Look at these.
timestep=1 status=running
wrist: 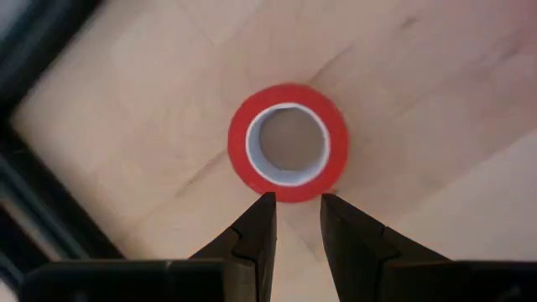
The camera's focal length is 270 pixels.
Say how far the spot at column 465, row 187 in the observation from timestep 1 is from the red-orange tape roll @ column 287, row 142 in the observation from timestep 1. ~10.2 centimetres
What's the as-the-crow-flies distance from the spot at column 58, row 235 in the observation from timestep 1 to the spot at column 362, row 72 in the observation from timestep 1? ~21.9 centimetres
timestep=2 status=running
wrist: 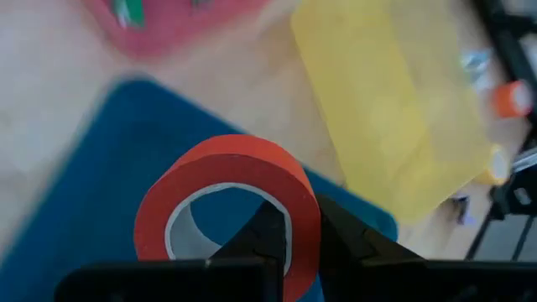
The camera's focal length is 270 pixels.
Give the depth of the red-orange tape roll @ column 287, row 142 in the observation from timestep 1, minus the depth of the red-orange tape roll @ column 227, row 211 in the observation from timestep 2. -8.9 centimetres
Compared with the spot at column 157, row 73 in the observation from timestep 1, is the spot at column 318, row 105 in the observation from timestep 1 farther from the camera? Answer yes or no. No
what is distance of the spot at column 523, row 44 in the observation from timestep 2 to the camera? ~51.1 centimetres
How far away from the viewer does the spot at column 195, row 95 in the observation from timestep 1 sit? ~16.7 centimetres
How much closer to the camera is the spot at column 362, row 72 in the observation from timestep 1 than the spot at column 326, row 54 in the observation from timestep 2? 16.4 centimetres
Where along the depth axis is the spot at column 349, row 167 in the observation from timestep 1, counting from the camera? ~15.9 centimetres
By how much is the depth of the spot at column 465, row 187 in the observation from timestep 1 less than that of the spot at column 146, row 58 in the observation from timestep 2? 8.1 centimetres
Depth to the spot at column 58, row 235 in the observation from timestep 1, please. ~18.1 centimetres
